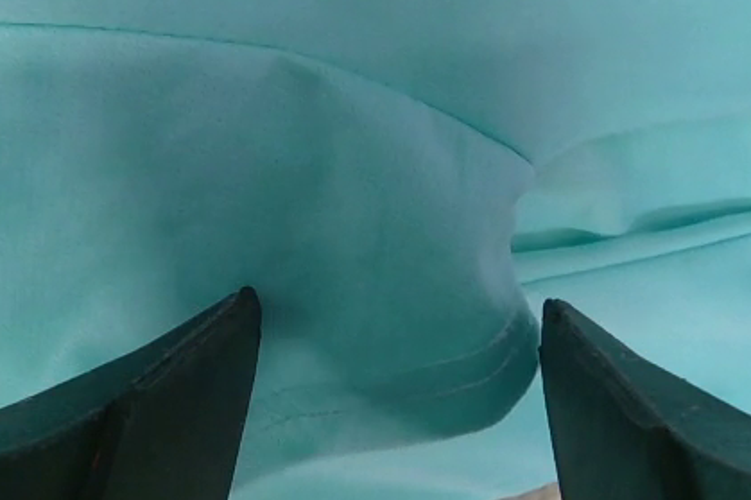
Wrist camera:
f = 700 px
**Distance, please: fingertips to the teal cloth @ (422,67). Use centimetres.**
5.3 centimetres.

